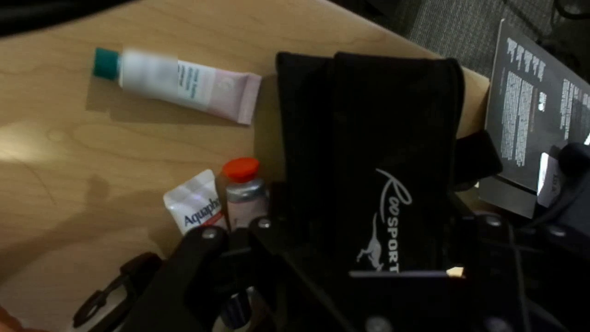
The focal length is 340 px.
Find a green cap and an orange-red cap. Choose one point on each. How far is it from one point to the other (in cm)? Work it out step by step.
Green cap: at (106, 64), depth ≈ 13.0 cm
Orange-red cap: at (241, 168), depth ≈ 16.2 cm
Gap in the image plane ≈ 6.1 cm
Depth gap = 16.2 - 13.0 = 3.2 cm
Distance = sqrt(gap in the image plane^2 + depth gap^2) = sqrt(6.1^2 + 3.2^2) = 6.9 cm
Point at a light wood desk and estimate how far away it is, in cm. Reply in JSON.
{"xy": [56, 156], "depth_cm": 14.2}
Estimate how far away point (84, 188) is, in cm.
14.9
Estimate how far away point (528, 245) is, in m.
0.116
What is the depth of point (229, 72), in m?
0.156
